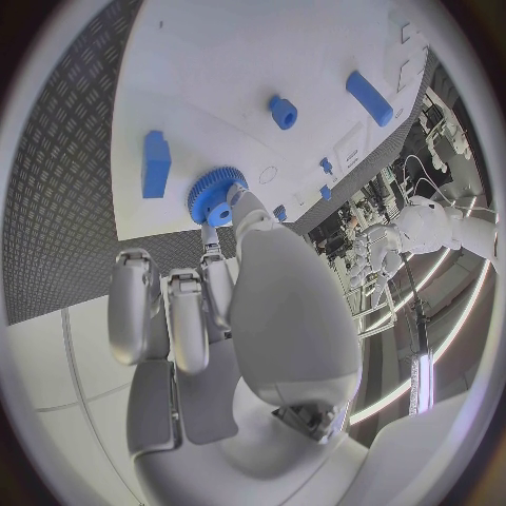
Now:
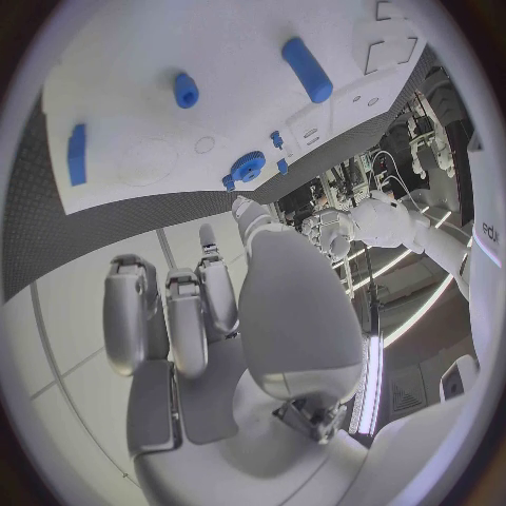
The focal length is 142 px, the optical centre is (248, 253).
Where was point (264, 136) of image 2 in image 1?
[315, 164]
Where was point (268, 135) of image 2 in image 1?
[318, 163]
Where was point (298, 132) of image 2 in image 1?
[343, 156]
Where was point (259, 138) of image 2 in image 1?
[311, 167]
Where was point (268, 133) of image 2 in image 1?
[318, 161]
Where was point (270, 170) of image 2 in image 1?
[314, 197]
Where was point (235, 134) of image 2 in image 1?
[294, 163]
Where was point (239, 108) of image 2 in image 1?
[303, 136]
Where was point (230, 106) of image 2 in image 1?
[296, 135]
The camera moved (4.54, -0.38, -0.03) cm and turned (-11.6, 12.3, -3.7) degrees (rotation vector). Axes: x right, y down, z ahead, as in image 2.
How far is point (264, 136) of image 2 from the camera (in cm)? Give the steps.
Match in image 1: (315, 164)
Lens distortion: too large to triangulate
Depth ≈ 17.3 cm
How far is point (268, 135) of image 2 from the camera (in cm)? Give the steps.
Match in image 1: (318, 163)
Lens distortion: too large to triangulate
Depth ≈ 17.4 cm
